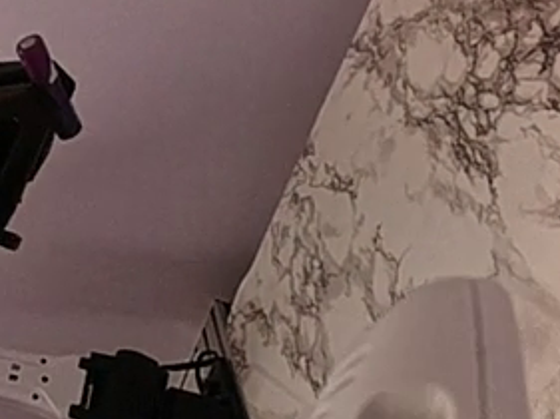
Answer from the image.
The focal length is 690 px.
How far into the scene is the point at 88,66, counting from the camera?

72.6 centimetres

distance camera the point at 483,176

40.1 centimetres

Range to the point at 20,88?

23.6 centimetres

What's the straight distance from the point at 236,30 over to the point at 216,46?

2.8 centimetres

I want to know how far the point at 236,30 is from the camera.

74.8 centimetres

